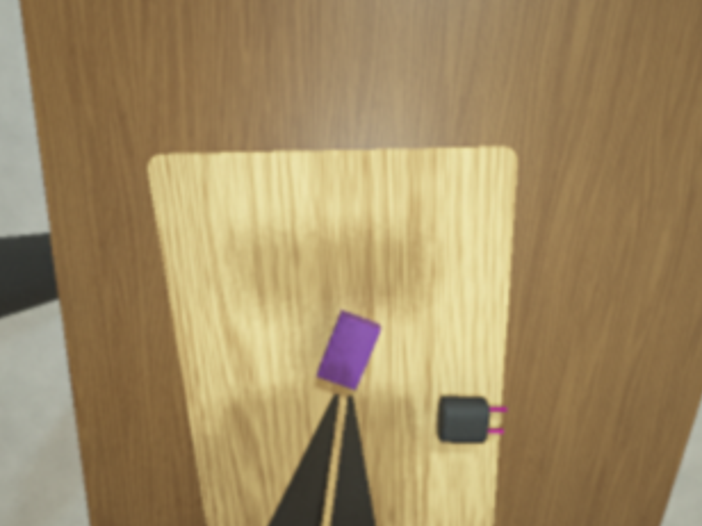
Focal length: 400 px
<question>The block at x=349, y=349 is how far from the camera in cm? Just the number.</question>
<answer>28.2</answer>
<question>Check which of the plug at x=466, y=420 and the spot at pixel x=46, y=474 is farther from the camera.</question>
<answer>spot at pixel x=46, y=474</answer>
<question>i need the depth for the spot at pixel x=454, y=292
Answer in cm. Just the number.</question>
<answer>29.1</answer>
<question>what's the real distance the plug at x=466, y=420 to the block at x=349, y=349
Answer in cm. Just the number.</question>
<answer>10.1</answer>
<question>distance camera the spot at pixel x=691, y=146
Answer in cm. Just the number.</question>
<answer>27.5</answer>
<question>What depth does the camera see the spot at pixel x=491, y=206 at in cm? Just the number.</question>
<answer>28.2</answer>
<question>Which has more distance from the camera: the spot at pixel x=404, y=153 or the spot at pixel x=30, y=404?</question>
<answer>spot at pixel x=30, y=404</answer>
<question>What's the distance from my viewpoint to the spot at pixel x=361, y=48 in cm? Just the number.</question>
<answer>27.4</answer>
